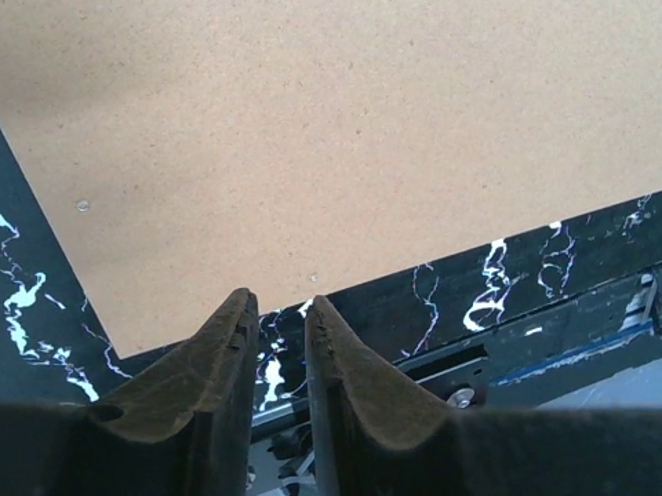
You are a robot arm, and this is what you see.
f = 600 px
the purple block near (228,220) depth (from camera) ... no purple block in view
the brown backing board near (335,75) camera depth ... 212 millimeters
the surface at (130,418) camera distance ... 71 millimeters
